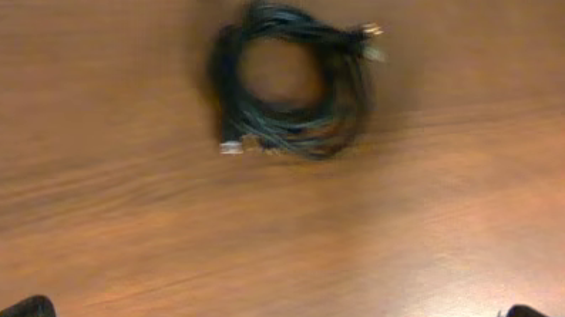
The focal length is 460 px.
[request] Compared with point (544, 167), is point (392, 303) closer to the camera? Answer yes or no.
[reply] Yes.
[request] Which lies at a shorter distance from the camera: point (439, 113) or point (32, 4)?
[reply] point (32, 4)
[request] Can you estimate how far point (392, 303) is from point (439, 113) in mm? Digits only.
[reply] 195
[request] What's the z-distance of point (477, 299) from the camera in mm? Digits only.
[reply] 416
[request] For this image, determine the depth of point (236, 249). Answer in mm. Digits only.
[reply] 356
